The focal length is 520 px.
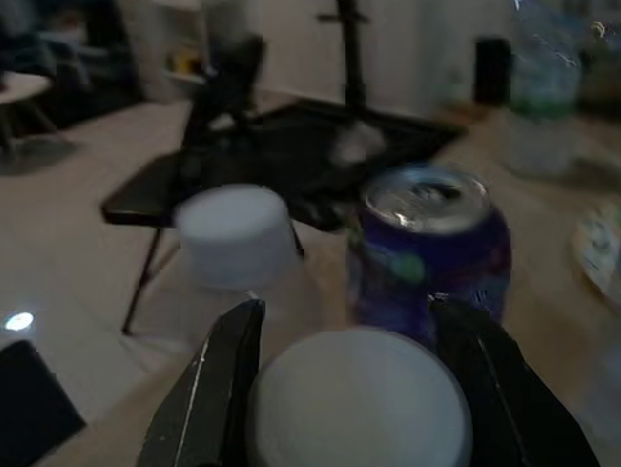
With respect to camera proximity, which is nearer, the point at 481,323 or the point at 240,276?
the point at 481,323

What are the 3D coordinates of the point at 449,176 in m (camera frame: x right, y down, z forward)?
(0.057, -0.024, 0.217)

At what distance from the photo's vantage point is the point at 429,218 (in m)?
0.196

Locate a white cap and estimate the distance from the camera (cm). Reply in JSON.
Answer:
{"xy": [356, 416], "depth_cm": 7.8}

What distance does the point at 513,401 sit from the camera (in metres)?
0.072

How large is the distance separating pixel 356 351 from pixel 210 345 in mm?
24

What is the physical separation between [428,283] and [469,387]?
0.374 feet

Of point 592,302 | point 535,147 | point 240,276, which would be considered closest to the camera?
point 240,276

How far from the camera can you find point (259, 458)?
75 millimetres

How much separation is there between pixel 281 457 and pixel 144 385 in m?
0.226

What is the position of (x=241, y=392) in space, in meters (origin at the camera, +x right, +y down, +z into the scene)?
(-0.010, 0.024, 0.078)

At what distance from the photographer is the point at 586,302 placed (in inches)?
11.58

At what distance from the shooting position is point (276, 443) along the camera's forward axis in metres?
0.075

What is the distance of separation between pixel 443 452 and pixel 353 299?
0.491 ft

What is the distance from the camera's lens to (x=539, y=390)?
7.4 cm

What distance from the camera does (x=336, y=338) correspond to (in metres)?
0.090

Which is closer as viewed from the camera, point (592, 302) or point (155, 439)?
point (155, 439)

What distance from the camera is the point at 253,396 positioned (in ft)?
0.269
